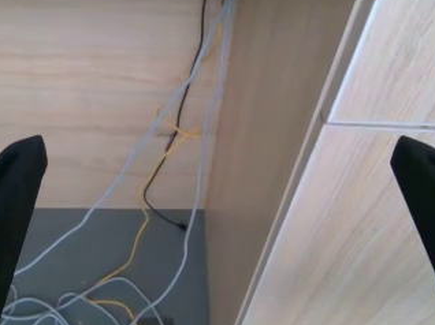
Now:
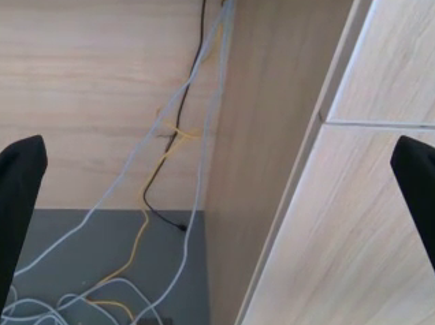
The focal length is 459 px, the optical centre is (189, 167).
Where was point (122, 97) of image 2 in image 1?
[122, 96]
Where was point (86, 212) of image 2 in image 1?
[87, 211]
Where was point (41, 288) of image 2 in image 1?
[41, 287]
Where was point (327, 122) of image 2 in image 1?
[328, 122]
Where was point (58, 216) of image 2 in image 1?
[58, 215]
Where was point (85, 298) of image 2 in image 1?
[85, 297]
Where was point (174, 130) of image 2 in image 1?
[174, 129]
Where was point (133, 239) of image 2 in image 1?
[133, 238]
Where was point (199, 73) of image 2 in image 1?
[199, 71]
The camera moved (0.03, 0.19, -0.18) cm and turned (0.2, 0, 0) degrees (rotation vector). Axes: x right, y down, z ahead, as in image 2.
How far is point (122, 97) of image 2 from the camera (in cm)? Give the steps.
In image 1: (122, 96)
Lens distortion: small
Corrected for the turn = (122, 96) rotated by (-0.2, 0, 0) degrees = (122, 98)
Parallax in y = 98 - 97 = 1 px, too small to triangulate
Depth: about 102.5 cm
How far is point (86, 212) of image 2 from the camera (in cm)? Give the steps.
In image 1: (87, 211)
Lens distortion: small
Corrected for the turn = (87, 211) rotated by (-0.2, 0, 0) degrees = (87, 213)
Parallax in x = 87 - 86 = 1 px, too small to triangulate
Depth: about 130.5 cm
